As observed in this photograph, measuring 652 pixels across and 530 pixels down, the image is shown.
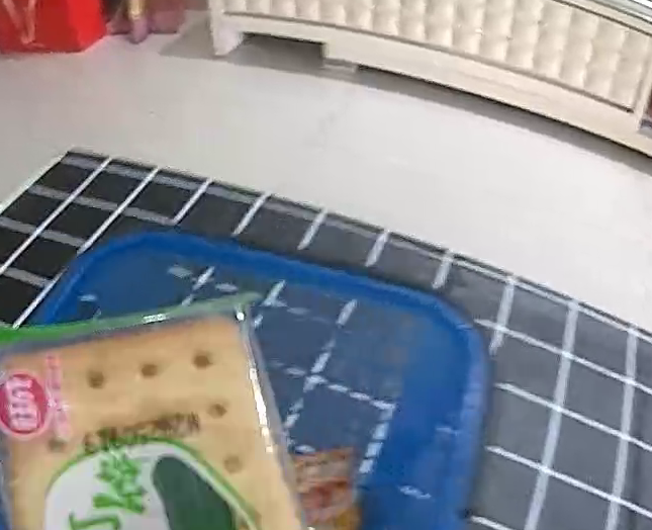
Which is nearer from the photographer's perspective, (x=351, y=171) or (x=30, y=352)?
(x=30, y=352)

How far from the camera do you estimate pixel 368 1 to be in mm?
1455

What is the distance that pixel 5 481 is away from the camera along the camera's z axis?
0.099 m

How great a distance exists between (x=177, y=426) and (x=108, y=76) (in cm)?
170.0

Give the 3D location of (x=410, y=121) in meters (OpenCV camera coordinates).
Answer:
(0.212, -0.345, 1.454)

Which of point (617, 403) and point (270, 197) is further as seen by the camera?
point (270, 197)

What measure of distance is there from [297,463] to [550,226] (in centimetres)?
105.2

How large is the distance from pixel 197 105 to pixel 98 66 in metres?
0.425

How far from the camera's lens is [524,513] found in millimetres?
312

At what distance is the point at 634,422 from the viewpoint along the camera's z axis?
0.364m

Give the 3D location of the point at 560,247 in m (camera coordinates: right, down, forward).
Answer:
(0.469, -0.054, 1.176)

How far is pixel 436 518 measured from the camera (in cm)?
18.1

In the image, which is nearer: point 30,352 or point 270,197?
point 30,352

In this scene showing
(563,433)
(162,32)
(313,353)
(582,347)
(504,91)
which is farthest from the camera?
(162,32)

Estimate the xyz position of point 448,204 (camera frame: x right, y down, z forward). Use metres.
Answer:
(0.249, -0.126, 1.236)

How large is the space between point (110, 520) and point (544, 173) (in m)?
1.391

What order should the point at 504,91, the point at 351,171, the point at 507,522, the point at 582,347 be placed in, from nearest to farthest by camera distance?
the point at 507,522
the point at 582,347
the point at 351,171
the point at 504,91

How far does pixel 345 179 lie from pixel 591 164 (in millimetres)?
632

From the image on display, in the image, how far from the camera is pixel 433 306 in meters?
0.241

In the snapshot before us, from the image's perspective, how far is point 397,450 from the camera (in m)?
0.280

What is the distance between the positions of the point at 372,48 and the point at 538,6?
443 mm

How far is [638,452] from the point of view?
34.7 cm

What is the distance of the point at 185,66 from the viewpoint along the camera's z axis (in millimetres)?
1648
